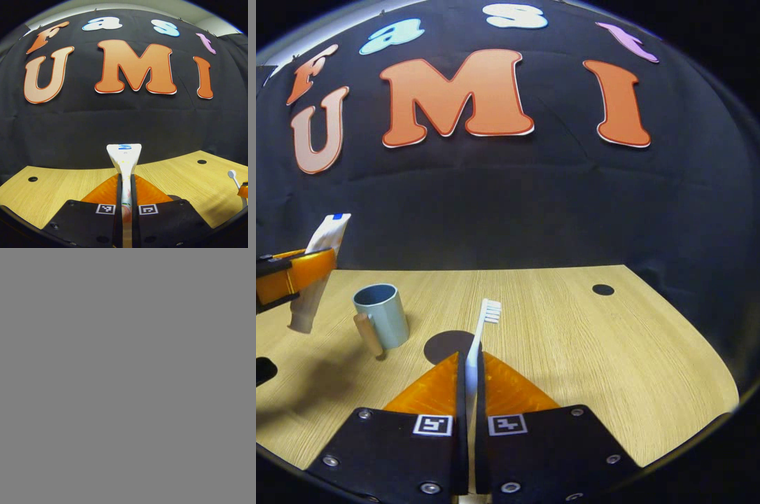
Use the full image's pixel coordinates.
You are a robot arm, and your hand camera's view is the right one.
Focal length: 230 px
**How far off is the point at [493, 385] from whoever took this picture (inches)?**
Its depth is about 3.8 inches.

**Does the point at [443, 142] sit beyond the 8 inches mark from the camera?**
yes

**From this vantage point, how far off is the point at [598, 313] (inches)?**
Close to 14.7 inches.

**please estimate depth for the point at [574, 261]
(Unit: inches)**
That's 22.3 inches.

